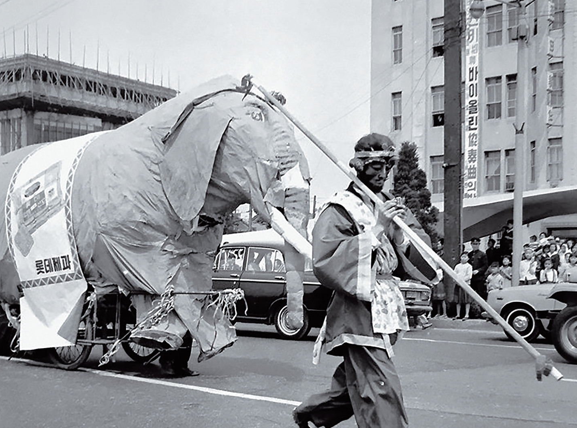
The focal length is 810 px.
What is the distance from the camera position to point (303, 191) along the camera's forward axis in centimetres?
787

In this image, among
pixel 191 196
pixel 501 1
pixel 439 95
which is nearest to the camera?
pixel 191 196

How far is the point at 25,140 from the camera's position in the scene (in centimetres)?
6914

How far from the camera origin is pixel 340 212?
4.78 m

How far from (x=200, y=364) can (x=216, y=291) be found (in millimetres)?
1391

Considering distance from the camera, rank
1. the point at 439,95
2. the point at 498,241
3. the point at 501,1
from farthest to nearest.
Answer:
the point at 439,95
the point at 498,241
the point at 501,1

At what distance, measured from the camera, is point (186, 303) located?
8.19 m

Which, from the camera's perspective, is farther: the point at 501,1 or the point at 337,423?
the point at 501,1

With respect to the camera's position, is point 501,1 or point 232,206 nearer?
point 232,206

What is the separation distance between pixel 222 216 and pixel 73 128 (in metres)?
67.2

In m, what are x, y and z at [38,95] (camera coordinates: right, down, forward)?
(-21.02, -10.01, 68.01)

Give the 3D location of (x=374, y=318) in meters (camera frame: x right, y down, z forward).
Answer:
(0.49, 0.60, 4.63)

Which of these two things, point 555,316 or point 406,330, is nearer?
point 406,330

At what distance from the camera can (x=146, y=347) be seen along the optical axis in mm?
8377

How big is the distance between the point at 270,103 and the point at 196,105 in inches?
32.3

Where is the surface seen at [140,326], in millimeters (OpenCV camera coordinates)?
(-1476, 1128, 8047)

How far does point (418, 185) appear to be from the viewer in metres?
27.3

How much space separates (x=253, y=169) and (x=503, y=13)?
26.3 metres

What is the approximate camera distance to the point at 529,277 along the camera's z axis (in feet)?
52.7

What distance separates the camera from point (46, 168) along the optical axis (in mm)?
9044

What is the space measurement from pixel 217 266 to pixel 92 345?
5862 mm

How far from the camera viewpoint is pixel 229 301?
8431mm

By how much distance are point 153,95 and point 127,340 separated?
69422 millimetres
